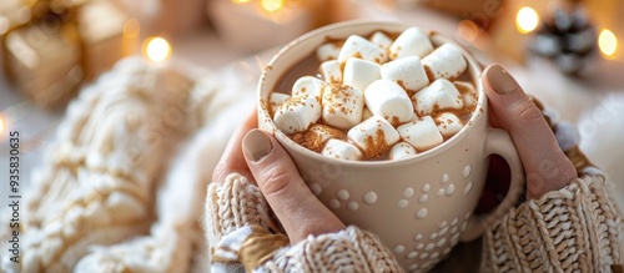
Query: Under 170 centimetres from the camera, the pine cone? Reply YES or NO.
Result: YES
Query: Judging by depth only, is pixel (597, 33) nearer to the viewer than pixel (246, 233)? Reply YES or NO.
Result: NO
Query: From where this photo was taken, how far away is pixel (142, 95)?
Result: 69.5 centimetres
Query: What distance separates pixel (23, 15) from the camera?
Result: 88.0 centimetres
